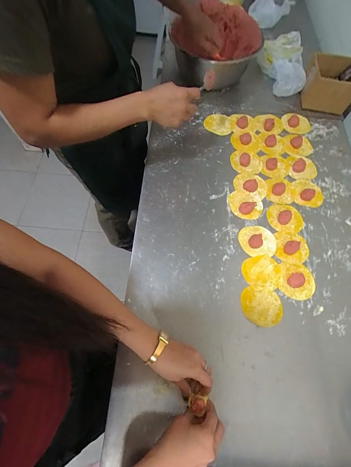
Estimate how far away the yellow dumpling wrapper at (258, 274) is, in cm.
54.3
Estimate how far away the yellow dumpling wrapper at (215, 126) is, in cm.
71.8
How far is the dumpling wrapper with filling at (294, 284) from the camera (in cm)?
53.0
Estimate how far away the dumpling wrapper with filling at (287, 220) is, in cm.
59.3
